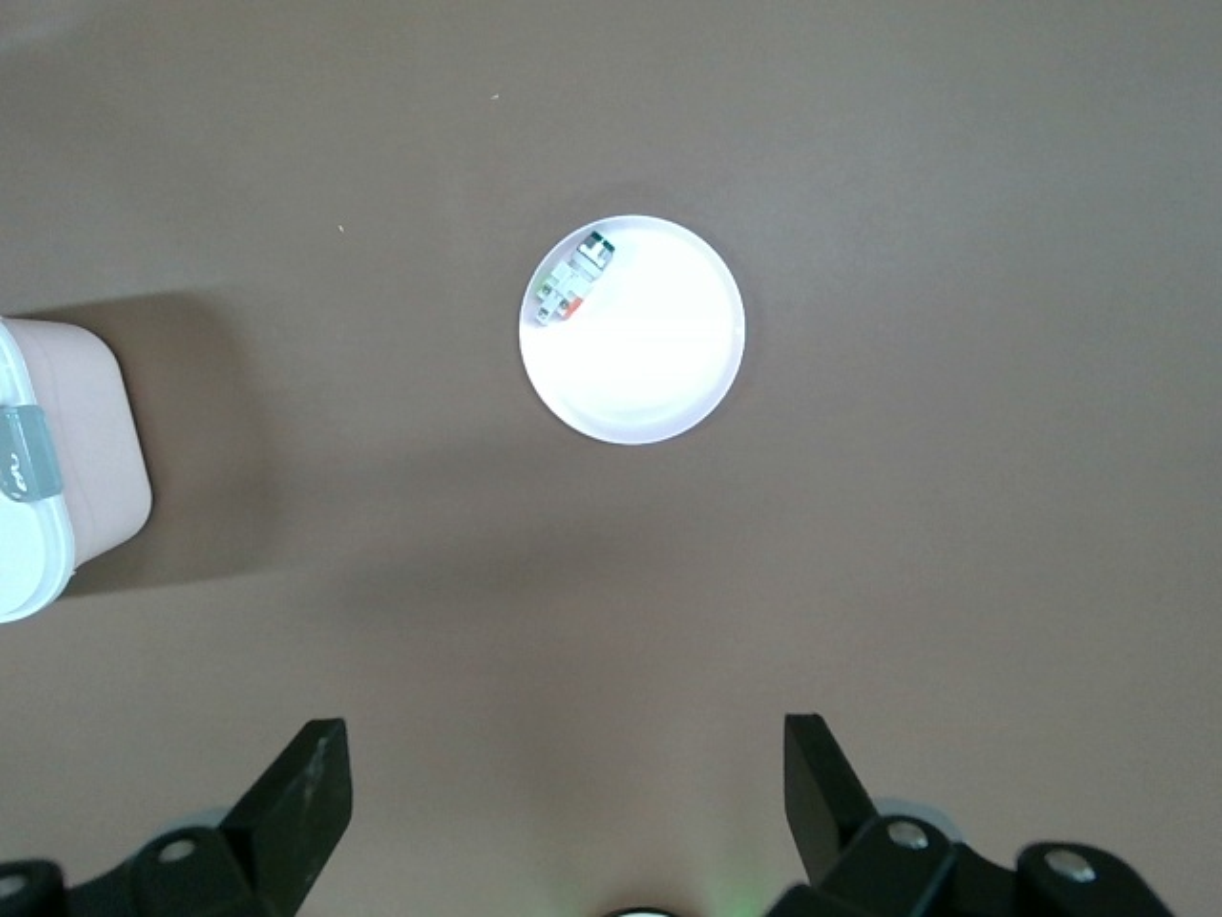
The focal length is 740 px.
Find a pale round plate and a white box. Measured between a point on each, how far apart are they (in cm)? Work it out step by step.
Pale round plate: pixel (659, 375), depth ≈ 61.9 cm
White box: pixel (58, 470), depth ≈ 51.7 cm
Offset in the image plane ≈ 43.8 cm
Depth offset = 61.9 - 51.7 = 10.2 cm
Straight-line distance = sqrt(offset in the image plane^2 + depth offset^2) = sqrt(43.8^2 + 10.2^2) = 45.0 cm
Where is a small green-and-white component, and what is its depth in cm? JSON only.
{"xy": [573, 279], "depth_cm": 57.9}
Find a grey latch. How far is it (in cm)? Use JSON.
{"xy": [18, 449], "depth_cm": 49.9}
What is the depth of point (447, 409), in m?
0.64
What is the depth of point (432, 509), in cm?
65.5
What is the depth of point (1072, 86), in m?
0.57
